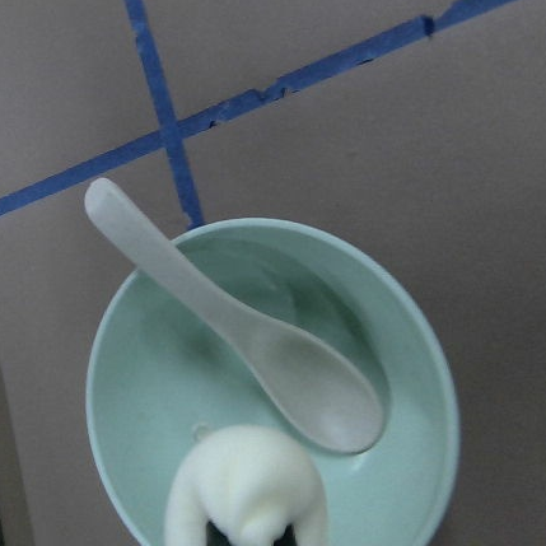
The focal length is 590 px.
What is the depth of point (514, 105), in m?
0.236
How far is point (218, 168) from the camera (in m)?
0.285
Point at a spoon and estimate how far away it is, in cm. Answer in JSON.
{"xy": [261, 344], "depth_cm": 24.1}
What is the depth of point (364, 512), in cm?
22.4
